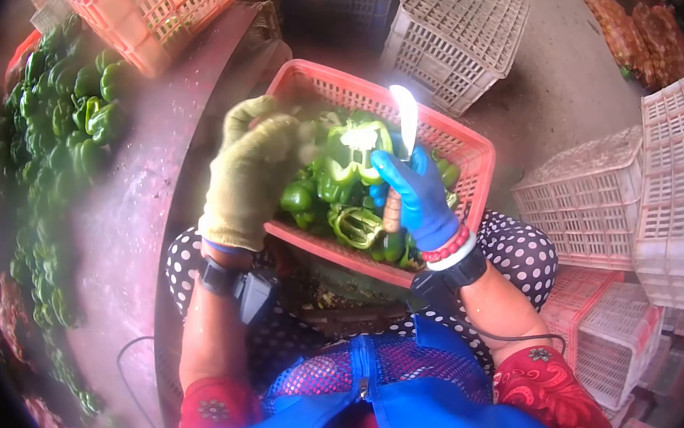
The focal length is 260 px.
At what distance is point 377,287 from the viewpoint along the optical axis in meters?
0.749

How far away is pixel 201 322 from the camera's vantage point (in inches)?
9.65

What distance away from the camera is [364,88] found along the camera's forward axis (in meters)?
0.511

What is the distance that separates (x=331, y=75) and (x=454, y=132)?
29.5cm

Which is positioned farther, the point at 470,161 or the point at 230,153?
the point at 470,161

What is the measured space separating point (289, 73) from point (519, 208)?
80.9cm

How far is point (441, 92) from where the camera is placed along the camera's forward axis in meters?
0.719

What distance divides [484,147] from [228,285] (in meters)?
0.554

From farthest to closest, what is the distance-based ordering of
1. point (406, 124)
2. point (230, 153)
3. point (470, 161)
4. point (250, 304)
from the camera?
point (470, 161)
point (406, 124)
point (250, 304)
point (230, 153)

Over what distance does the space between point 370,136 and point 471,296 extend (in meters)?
0.230

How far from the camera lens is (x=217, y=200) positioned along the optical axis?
0.808ft

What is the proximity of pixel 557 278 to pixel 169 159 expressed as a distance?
126.8cm

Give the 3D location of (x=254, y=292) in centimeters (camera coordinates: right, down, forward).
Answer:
(-9.1, 8.3, 25.2)

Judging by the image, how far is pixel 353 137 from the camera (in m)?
0.289

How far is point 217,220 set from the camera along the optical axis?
0.814ft

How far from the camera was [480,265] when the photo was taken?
0.892 ft

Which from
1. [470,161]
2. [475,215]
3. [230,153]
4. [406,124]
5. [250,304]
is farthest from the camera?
[470,161]

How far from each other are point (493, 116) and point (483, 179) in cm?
48.1

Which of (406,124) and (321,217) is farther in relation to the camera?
(321,217)

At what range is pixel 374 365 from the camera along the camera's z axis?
238mm

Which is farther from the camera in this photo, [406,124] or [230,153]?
[406,124]

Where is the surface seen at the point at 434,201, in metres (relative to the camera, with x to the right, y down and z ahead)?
(0.100, -0.013, 0.268)

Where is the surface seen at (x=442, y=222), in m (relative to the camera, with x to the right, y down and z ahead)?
(0.110, 0.010, 0.274)
